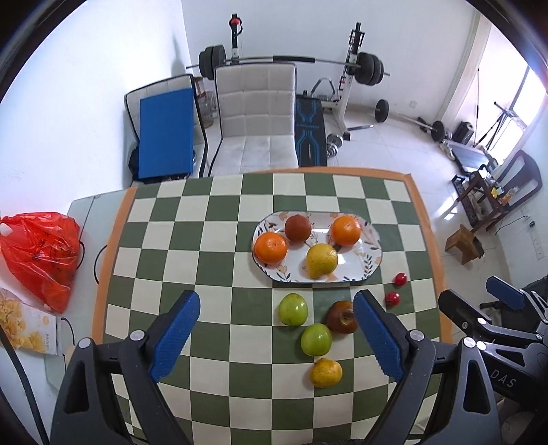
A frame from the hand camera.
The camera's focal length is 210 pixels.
To fit around the knobbly yellow lemon near column 322, row 260, the fingers should spread 60 mm.
To fit around the small orange near column 271, row 246, the fingers should spread 62 mm.
Looking at the glossy green apple near column 316, row 339 and the small orange near column 271, row 246, what sits nearer the lens is the glossy green apple.
